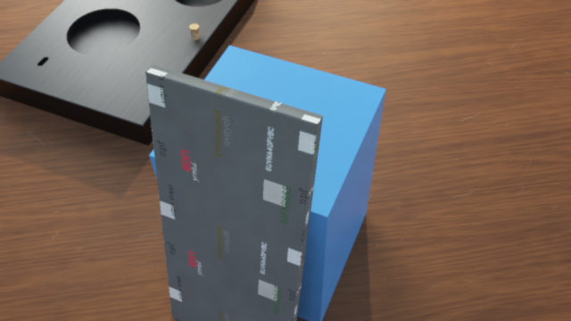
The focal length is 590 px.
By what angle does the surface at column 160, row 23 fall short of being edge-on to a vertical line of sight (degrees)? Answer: 90 deg
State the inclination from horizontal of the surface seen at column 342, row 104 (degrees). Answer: 0 deg
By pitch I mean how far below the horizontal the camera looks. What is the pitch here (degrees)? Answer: 52 deg
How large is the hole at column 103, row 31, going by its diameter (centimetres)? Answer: 5.2 centimetres
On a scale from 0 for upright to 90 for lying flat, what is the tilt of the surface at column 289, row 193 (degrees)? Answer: 12 deg
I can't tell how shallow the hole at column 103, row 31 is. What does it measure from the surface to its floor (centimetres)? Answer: 0.9 centimetres
